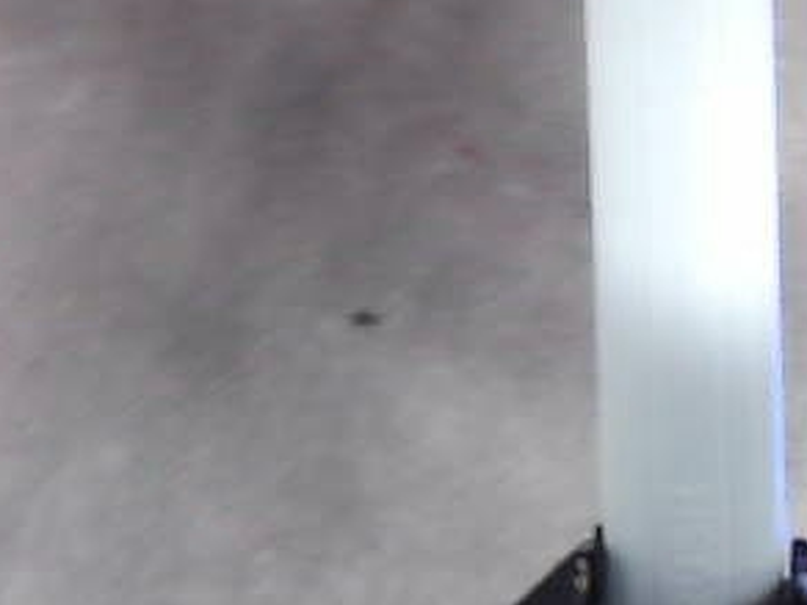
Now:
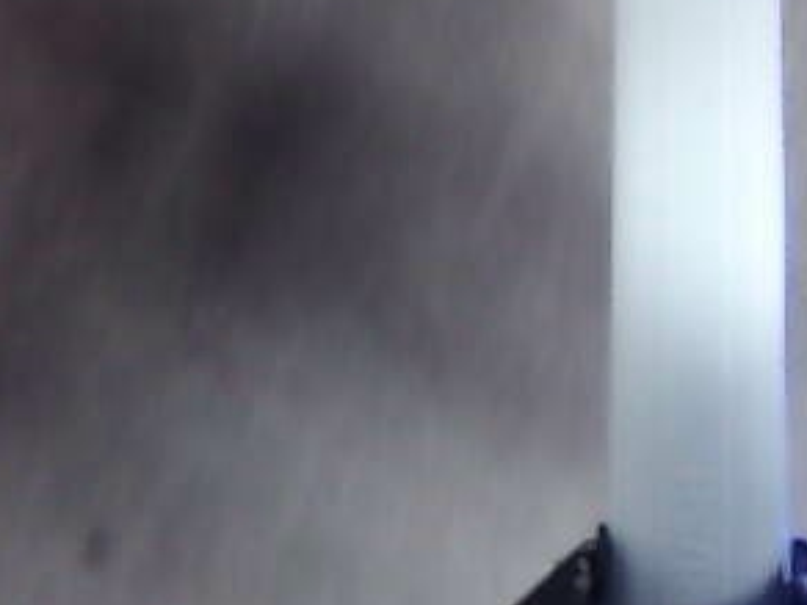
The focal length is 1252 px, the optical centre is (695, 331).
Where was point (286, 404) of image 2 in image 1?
[524, 180]
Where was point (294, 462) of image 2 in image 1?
[535, 236]
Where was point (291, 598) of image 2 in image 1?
[539, 366]
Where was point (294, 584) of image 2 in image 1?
[541, 353]
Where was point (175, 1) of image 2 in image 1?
out of view
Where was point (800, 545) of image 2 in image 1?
on the gripper
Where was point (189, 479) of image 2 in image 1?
[440, 255]
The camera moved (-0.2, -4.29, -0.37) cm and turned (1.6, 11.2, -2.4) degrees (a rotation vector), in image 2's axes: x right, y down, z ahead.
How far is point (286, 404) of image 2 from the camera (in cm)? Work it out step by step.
Same point in image 1: (524, 180)
Lens distortion: small
With the camera's turn undone = (524, 180) rotated by (-1.6, -11.2, 2.4) degrees = (272, 197)
Parallax in y = 197 − 404 = -207 px
Pixels from centre = 197 − 331 = -134 px
Depth = (focal length × move down − pixels from centre × move ahead) ÷ parallax = (1252 × (-4.29) − (-134) × (-0.37)) ÷ (-207) = (-5371.08 − 49.58) ÷ (-207) = -5420.66 ÷ (-207) = 26.2 cm
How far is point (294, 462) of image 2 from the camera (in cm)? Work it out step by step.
Same point in image 1: (535, 236)
Lens distortion: small
With the camera's turn undone = (535, 236) rotated by (-1.6, -11.2, 2.4) degrees = (281, 255)
Parallax in y = 255 − 462 = -207 px
Pixels from centre = 255 − 331 = -76 px
Depth = (focal length × move down − pixels from centre × move ahead) ÷ parallax = (1252 × (-4.29) − (-76) × (-0.37)) ÷ (-207) = (-5371.08 − 28.12) ÷ (-207) = -5399.2 ÷ (-207) = 26.1 cm
